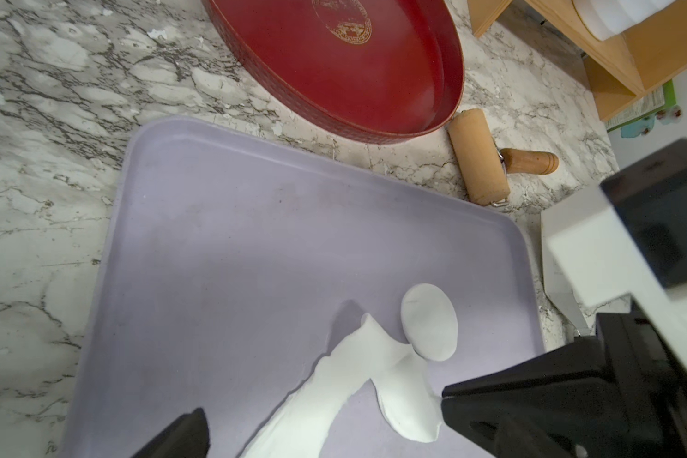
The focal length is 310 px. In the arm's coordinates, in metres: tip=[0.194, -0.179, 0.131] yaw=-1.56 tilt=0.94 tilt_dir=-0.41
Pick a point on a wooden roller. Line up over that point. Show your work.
Wooden roller: pixel (483, 169)
Spot straight below the gripper: (255, 405)
Error right in the picture ≈ 0.208 m
Error up in the picture ≈ 0.209 m
Picture right, in the arm's axes = (cos(yaw), sin(yaw)) = (cos(-1.56), sin(-1.56)) = (0.011, -1.000)
Picture up, in the arm's axes = (-sin(yaw), cos(yaw)) = (1.000, 0.011)
Move = error right × picture right + error up × picture up = 0.208 × (0.011, -1.000) + 0.209 × (1.000, 0.011) = (0.211, -0.206) m
Target = tip + move = (0.194, -0.179) + (0.211, -0.206) = (0.405, -0.385) m
Length of the move = √(0.211² + (-0.206)²) = 0.295 m
Lined up already (within 0.02 m)? 0.295 ≥ 0.02, so no
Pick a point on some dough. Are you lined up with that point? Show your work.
Dough: pixel (427, 309)
Spot straight below the gripper: (255, 405)
Error right in the picture ≈ 0.143 m
Error up in the picture ≈ 0.067 m
Picture right, in the arm's axes = (cos(yaw), sin(yaw)) = (cos(-1.56), sin(-1.56)) = (0.011, -1.000)
Picture up, in the arm's axes = (-sin(yaw), cos(yaw)) = (1.000, 0.011)
Move = error right × picture right + error up × picture up = 0.143 × (0.011, -1.000) + 0.067 × (1.000, 0.011) = (0.069, -0.142) m
Target = tip + move = (0.194, -0.179) + (0.069, -0.142) = (0.263, -0.321) m
Length of the move = √(0.069² + (-0.142)²) = 0.158 m
Lined up (within 0.02 m)? 0.158 ≥ 0.02, so no
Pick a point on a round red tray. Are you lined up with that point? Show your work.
Round red tray: pixel (347, 42)
Spot straight below the gripper: (255, 405)
Error right in the picture ≈ 0.058 m
Error up in the picture ≈ 0.319 m
Picture right, in the arm's axes = (cos(yaw), sin(yaw)) = (cos(-1.56), sin(-1.56)) = (0.011, -1.000)
Picture up, in the arm's axes = (-sin(yaw), cos(yaw)) = (1.000, 0.011)
Move = error right × picture right + error up × picture up = 0.058 × (0.011, -1.000) + 0.319 × (1.000, 0.011) = (0.320, -0.054) m
Target = tip + move = (0.194, -0.179) + (0.320, -0.054) = (0.514, -0.233) m
Length of the move = √(0.320² + (-0.054)²) = 0.325 m
Lined up (within 0.02 m)? 0.325 ≥ 0.02, so no
